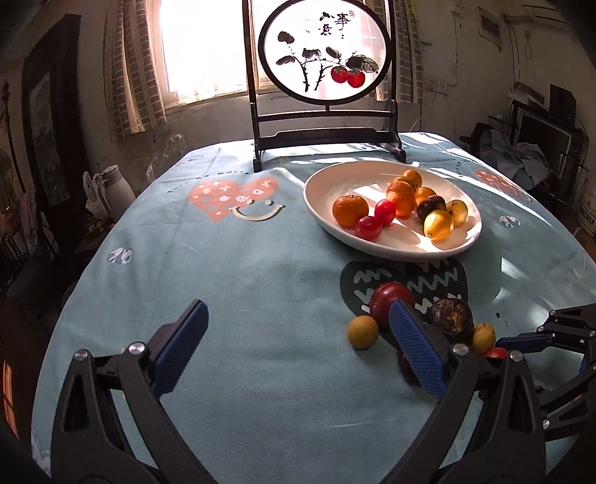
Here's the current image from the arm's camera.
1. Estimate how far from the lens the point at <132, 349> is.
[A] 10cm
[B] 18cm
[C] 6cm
C
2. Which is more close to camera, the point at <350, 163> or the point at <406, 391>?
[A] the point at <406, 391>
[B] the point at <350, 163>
A
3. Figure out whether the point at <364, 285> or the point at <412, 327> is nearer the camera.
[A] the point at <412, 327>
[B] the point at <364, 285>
A
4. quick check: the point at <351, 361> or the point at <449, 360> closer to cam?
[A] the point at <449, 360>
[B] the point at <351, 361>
A
